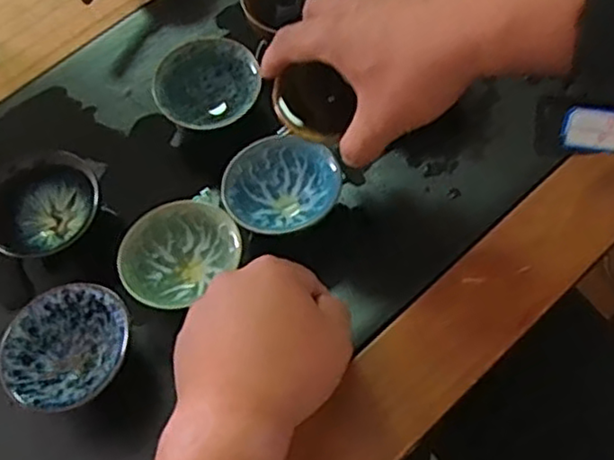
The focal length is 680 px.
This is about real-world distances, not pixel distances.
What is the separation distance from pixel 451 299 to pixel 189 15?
37.4cm

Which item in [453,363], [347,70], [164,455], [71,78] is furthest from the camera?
[71,78]

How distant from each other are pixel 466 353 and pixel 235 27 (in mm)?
352

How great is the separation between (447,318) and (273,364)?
6.53 inches

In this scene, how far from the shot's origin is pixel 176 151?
1.840 feet

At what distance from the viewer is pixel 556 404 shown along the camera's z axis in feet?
1.90

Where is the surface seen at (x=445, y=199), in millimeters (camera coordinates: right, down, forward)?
(103, -23, 502)

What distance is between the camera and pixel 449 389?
43.5 centimetres

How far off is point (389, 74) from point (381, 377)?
197 mm

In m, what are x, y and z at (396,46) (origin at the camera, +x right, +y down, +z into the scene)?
(0.047, -0.096, 0.352)

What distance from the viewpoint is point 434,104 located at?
35.8 cm

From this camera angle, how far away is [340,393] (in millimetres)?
437

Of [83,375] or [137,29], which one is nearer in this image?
[83,375]

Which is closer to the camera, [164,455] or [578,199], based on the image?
[164,455]

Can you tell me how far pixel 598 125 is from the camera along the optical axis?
0.34m

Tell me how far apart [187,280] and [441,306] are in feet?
0.59

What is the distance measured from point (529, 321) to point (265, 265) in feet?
0.62

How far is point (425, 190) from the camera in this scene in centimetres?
50.6

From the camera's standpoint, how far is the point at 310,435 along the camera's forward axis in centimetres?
42.3

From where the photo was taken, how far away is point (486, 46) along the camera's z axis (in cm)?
32.2

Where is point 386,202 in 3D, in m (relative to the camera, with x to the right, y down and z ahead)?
(0.060, -0.021, 0.510)

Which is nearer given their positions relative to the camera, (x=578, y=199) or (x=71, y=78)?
(x=578, y=199)

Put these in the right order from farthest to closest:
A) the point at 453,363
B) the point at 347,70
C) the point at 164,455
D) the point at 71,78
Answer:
1. the point at 71,78
2. the point at 453,363
3. the point at 347,70
4. the point at 164,455
